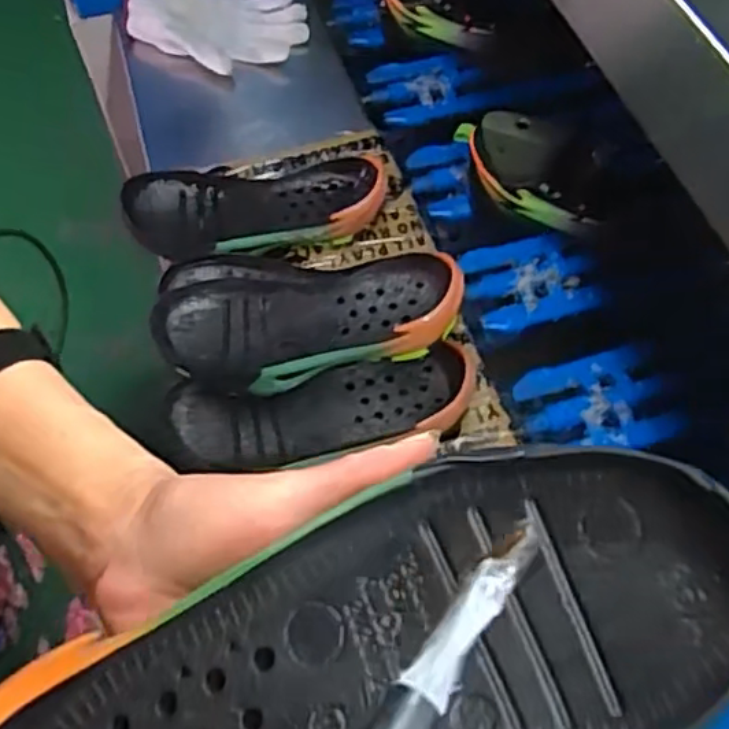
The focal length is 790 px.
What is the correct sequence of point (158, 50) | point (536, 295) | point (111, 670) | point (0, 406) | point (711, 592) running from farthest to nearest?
point (158, 50) → point (536, 295) → point (0, 406) → point (111, 670) → point (711, 592)

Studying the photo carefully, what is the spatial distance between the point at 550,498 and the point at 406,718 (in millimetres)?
87

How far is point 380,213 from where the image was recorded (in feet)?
2.482

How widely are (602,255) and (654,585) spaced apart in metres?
0.570

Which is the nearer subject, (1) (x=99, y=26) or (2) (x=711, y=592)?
(2) (x=711, y=592)

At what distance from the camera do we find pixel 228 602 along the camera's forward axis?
0.276 meters

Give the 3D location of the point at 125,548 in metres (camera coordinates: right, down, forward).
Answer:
(-0.087, 0.065, 0.302)

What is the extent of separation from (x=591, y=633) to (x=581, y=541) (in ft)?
0.084

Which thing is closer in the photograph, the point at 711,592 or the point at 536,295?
the point at 711,592

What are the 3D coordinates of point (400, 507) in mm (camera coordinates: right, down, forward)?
(12, 46, 277)

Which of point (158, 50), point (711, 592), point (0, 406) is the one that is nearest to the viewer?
point (711, 592)

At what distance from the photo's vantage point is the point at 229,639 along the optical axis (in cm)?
27.3

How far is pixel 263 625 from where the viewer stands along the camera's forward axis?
27.3 cm

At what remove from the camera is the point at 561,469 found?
261mm

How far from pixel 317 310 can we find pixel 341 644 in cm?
40.3

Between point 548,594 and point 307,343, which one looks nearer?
point 548,594

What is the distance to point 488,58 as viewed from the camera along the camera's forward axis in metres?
0.861

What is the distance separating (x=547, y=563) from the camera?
0.854 feet

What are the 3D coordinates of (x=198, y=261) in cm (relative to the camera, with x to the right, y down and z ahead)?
(-14.6, -9.3, 68.9)

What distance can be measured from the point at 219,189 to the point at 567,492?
559mm

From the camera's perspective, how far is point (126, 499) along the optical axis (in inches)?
12.25

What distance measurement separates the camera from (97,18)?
903mm

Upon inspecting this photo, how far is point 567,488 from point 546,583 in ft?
0.097
